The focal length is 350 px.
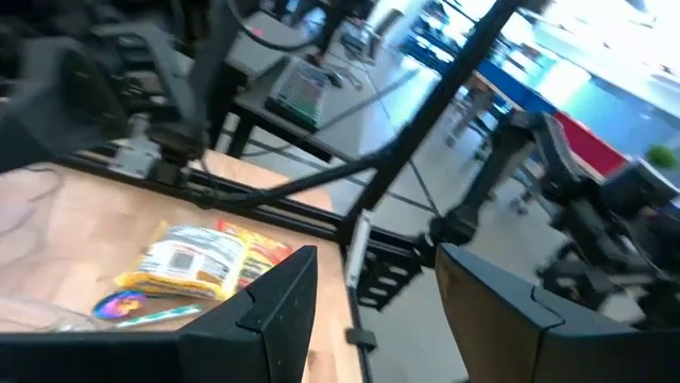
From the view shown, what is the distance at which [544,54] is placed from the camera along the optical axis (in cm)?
447.1

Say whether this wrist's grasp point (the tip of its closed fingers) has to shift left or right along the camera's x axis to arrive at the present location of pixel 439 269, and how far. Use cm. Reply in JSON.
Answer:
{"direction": "right", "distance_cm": 1.9}

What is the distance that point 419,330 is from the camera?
74.50 inches

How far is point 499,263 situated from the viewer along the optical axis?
2.844m

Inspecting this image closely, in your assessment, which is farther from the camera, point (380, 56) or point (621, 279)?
point (380, 56)

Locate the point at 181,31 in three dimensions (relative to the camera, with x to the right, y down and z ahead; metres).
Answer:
(-0.151, -0.152, 0.318)

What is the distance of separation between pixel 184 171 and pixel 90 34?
0.446 meters

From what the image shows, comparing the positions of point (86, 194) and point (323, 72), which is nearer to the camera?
point (86, 194)

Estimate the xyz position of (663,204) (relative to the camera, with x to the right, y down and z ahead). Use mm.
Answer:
(412, 13, 437)

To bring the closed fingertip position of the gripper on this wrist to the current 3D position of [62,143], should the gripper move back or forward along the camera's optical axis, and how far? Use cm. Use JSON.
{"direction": "forward", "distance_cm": 7.1}

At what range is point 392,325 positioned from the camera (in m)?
1.819

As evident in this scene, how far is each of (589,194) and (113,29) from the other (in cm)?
59.0

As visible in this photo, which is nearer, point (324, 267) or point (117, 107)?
point (117, 107)

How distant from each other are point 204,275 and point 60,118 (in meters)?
0.322

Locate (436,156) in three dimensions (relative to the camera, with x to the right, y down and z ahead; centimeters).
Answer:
(112.0, -45.6, 412.7)

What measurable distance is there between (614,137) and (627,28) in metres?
1.422

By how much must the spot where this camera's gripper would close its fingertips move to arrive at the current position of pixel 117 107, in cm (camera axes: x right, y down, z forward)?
(-13.9, -6.9, 8.5)

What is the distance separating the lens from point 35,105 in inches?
6.50

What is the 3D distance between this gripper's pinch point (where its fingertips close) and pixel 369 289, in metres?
0.769

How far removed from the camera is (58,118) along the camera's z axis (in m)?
0.176

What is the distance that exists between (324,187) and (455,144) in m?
4.255

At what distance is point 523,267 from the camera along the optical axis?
2.997m

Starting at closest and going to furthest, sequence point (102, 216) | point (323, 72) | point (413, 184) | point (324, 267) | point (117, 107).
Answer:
point (117, 107)
point (102, 216)
point (324, 267)
point (323, 72)
point (413, 184)

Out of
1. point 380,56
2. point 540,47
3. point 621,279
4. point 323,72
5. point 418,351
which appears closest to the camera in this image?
point 621,279

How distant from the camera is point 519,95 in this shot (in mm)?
3895

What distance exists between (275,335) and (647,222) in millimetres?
557

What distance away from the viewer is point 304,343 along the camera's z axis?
8.6cm
